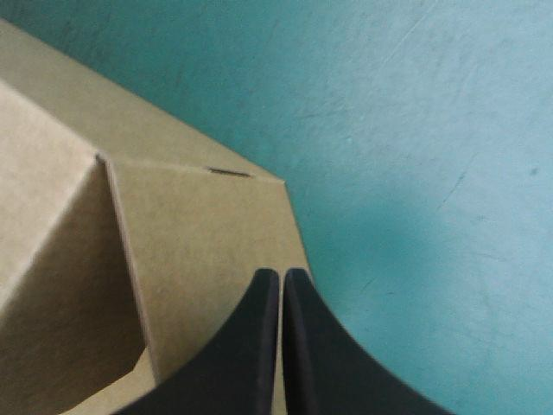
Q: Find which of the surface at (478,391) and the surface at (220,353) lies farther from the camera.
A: The surface at (478,391)
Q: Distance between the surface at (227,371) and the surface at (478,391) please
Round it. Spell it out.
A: Twenty-three centimetres
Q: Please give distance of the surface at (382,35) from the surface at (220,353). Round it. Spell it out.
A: Twenty-three centimetres
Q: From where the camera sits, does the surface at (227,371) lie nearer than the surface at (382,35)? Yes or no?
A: Yes
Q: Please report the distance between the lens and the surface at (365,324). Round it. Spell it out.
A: Twenty-six centimetres
